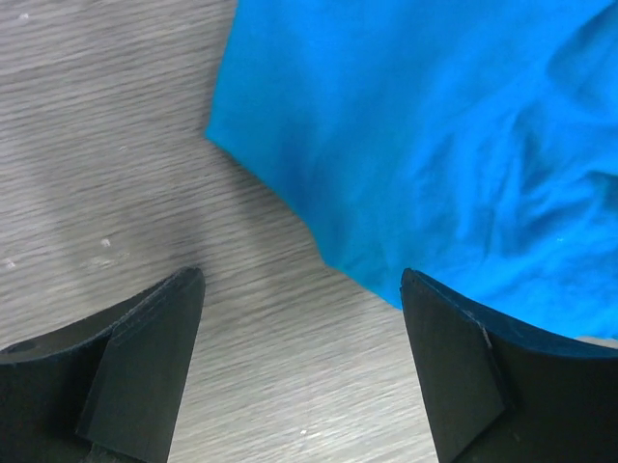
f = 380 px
Input: Find which of the surface at (256, 15) and the surface at (247, 237) lies farther from the camera.
Output: surface at (247, 237)
Input: Estimate the distance from the camera to the blue t-shirt at pixel (435, 125). (in mm) Number only.
Output: 152
Input: From where this photo was taken, how far away is the surface at (471, 64) (mm)? Number only.
Output: 149
Input: Distance, the surface at (256, 15) to the blue t-shirt at pixel (435, 125) (mm)? Number only.
Output: 79
Input: Estimate the distance from the camera to the surface at (171, 108). (in mm) Number only.
Output: 136
Input: Work out how far the surface at (230, 305) is from the camera's viewpoint. (in mm) Number only.
Output: 159
Input: How far apart, point to point, are the surface at (171, 108) and the surface at (247, 237) (mm)? Number only.
Output: 56
Input: How far back from the lens is the surface at (550, 53) (mm)? Number only.
Output: 153
